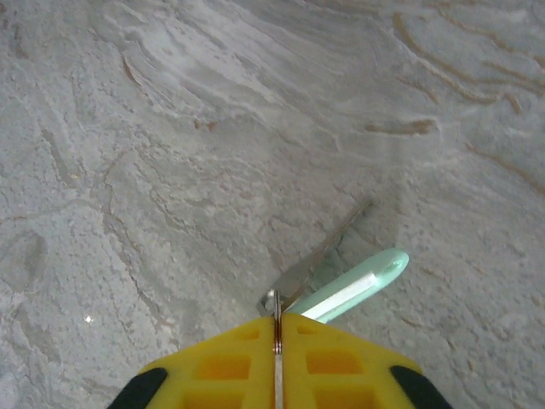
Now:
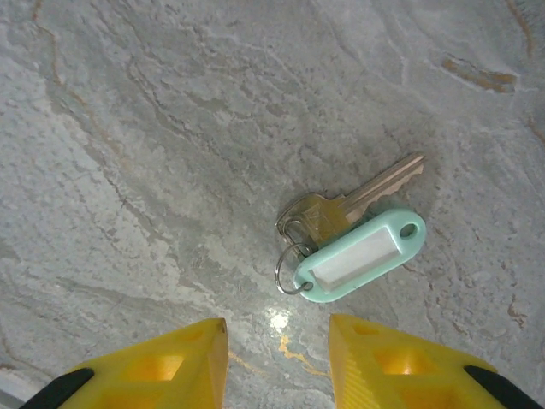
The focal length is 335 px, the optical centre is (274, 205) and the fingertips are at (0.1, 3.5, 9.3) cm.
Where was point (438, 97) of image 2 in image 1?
[373, 151]
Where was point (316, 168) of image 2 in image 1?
[285, 233]
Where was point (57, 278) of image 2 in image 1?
[83, 379]
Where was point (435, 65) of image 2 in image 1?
[361, 131]
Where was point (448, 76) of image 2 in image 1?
[375, 135]
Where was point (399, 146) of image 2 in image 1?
[353, 198]
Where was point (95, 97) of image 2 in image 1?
[129, 217]
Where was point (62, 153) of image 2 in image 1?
[105, 262]
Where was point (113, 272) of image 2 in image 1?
[126, 367]
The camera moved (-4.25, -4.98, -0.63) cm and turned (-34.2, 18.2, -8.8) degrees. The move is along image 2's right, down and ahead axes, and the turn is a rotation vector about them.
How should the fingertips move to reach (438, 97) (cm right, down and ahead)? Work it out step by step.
Same point in image 1: (373, 151)
Lens distortion: small
Corrected for the turn = (373, 151) rotated by (34.2, -18.2, 8.8) degrees = (302, -86)
Shift in y = -86 - 97 = -183 px
Pixels from centre = -86 - 205 = -291 px
Depth = (focal length · move down - pixels from centre · move ahead) / shift = (335 · (-4.98) - (-291) · (-0.63)) / (-183) = (-1668.3 - 183.33) / (-183) = -1851.63 / (-183) = 10.1 cm
Right of the camera = (x - centre x) · depth / focal length = (438 - 274) · 10.1 / 335 = 4.9 cm
Down from the camera = (y - centre y) · depth / focal length = (97 - 205) · 10.1 / 335 = -3.3 cm
From the fingertips = (right, down, depth) - fingertips = (4.9, -3.3, 10.1) - (0.1, 3.5, 9.3) = (4.8, -6.8, 0.8) cm
If I closed now, would that point be between the fingertips? no
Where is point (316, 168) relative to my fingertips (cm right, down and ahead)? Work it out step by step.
Same point in image 1: (285, 233)
Lens distortion: small
Corrected for the turn = (285, 233) rotated by (34.2, -18.2, 8.8) degrees = (179, 3)
Shift in y = 3 - 168 = -165 px
Pixels from centre = 3 - 205 = -202 px
Depth = (focal length · move down - pixels from centre · move ahead) / shift = (335 · (-4.98) - (-202) · (-0.63)) / (-165) = (-1668.3 - 127.26) / (-165) = -1795.56 / (-165) = 10.9 cm
Right of the camera = (x - centre x) · depth / focal length = (316 - 274) · 10.9 / 335 = 1.4 cm
Down from the camera = (y - centre y) · depth / focal length = (168 - 205) · 10.9 / 335 = -1.2 cm
From the fingertips = (right, down, depth) - fingertips = (1.4, -1.2, 10.9) - (0.1, 3.5, 9.3) = (1.3, -4.7, 1.6) cm
If I closed now, would that point be between the fingertips? no
